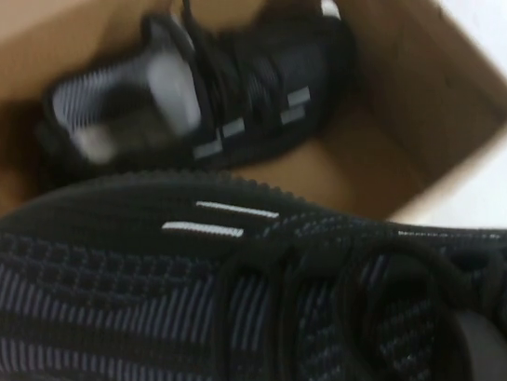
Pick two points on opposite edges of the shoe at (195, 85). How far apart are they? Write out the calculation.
Physical size ≈ 22.0 cm
Endpoints: (44, 99), (351, 72)
Apparent size = √((351 - 44)² + (99 - 72)²) = 308 px
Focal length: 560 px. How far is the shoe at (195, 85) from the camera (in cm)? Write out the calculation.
Distance from the camera = focal length × physical size / apparent size = 560 × 22.0 / 308 = 40.0 cm
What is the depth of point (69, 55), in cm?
35.0
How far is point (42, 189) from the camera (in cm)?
39.8
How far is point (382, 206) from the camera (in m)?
0.429
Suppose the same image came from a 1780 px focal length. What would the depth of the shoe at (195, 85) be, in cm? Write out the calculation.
Distance from the camera = focal length × physical size / apparent size = 1780 × 22.0 / 308 = 127.1 cm
